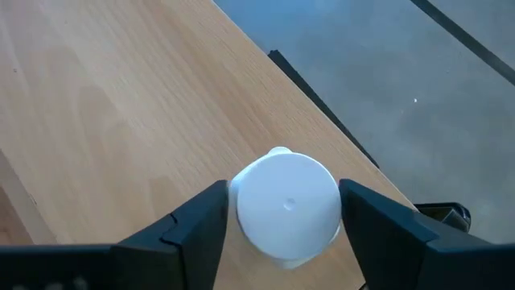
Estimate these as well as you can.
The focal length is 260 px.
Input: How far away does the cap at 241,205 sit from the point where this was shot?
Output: 0.093m.
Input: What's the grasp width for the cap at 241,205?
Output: 0.038m.
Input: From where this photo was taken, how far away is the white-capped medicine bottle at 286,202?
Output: 0.093m.
